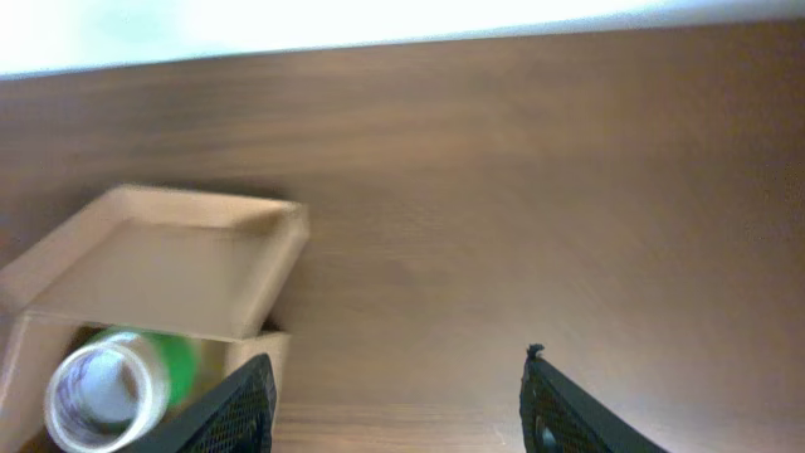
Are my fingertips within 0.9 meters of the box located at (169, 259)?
yes
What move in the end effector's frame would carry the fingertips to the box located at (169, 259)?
left: 0.230 meters, down: 0.127 meters and forward: 0.278 meters
